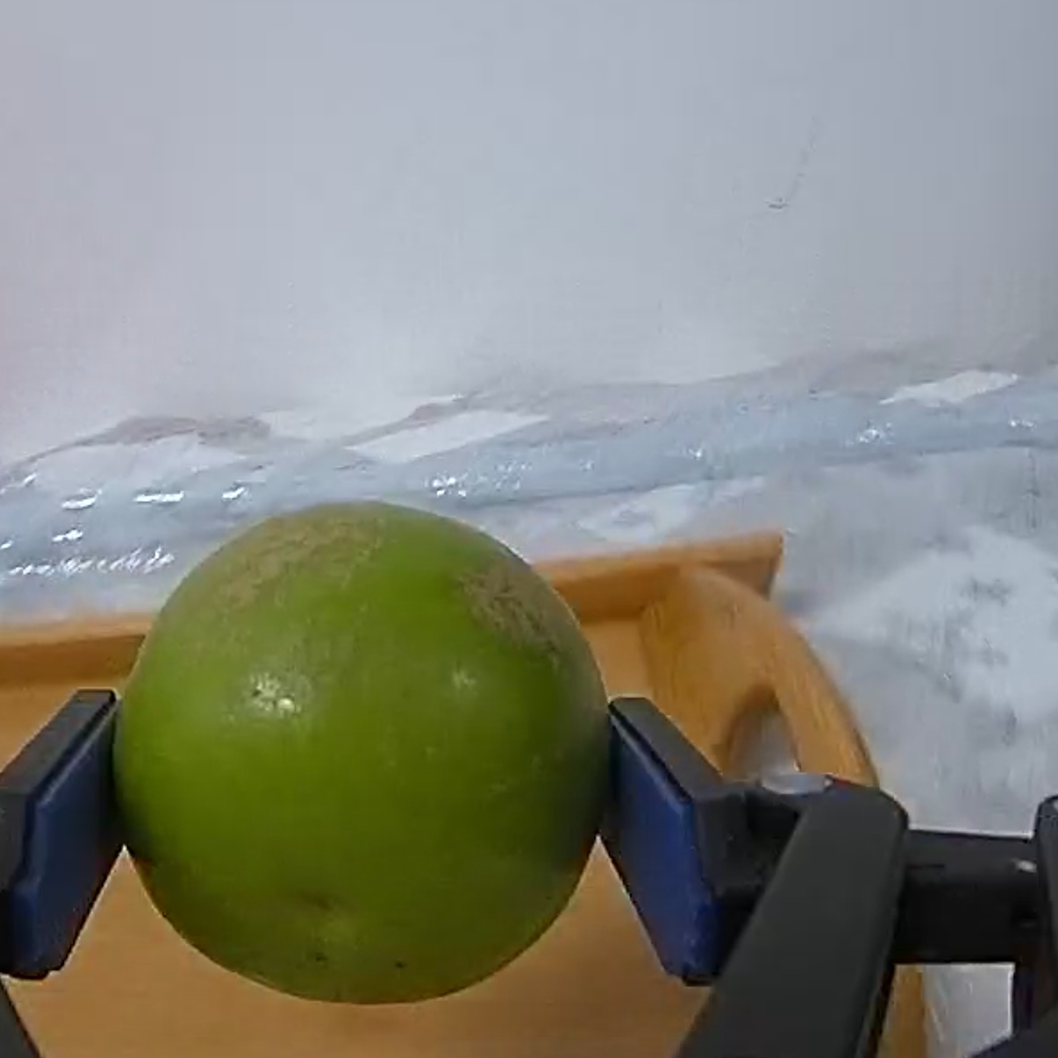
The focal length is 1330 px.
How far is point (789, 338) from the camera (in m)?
0.69
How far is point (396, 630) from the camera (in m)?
0.12
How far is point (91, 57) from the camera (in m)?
0.69
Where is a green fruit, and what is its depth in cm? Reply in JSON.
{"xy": [364, 712], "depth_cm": 11.4}
